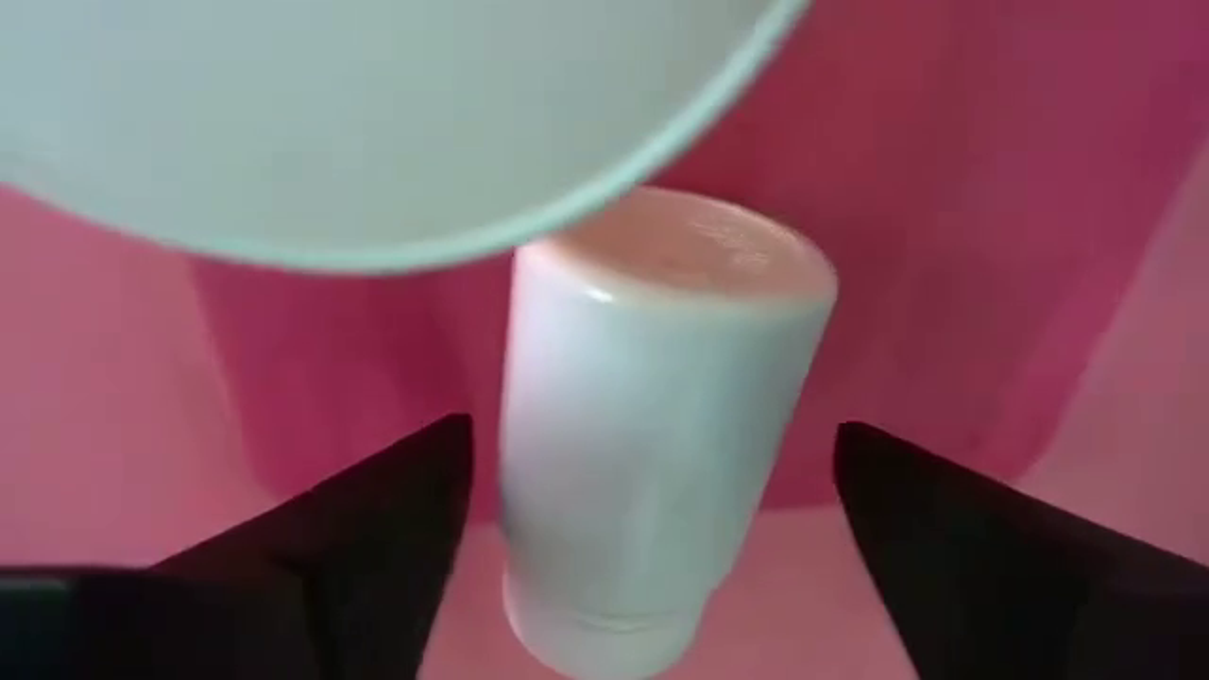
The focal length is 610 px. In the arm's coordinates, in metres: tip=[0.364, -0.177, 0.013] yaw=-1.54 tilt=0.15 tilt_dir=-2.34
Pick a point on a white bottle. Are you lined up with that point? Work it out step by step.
White bottle: pixel (662, 416)
Where the gripper would land: (665, 452)
Error right in the image: about -0.005 m
Error up in the image: about 0.023 m
Image right, in the arm's axes = (cos(yaw), sin(yaw)) = (cos(-1.54), sin(-1.54)) = (0.031, -1.000)
Image up, in the arm's axes = (-sin(yaw), cos(yaw)) = (1.000, 0.031)
Move = error right * image right + error up * image up = -0.005 * (0.031, -1.000) + 0.023 * (1.000, 0.031) = (0.023, 0.006) m
Target = tip + move = (0.364, -0.177) + (0.023, 0.006) = (0.387, -0.171) m
Length of the move = sqrt(0.023^2 + 0.006^2) = 0.024 m
Lined up (within 0.02 m)? 0.024 >= 0.02, so no
